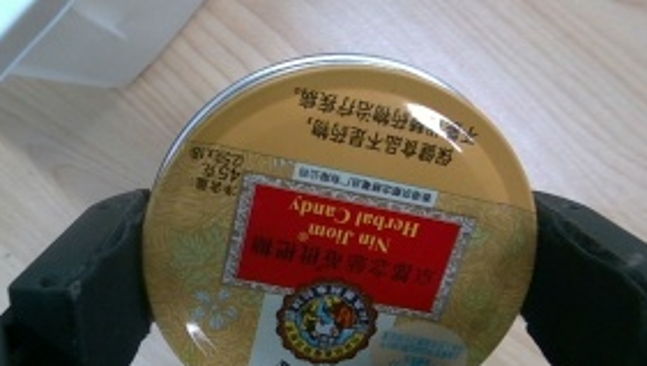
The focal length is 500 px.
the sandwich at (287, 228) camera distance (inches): not in frame
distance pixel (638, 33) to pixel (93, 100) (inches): 9.6
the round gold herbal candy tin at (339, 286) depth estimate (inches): 3.0
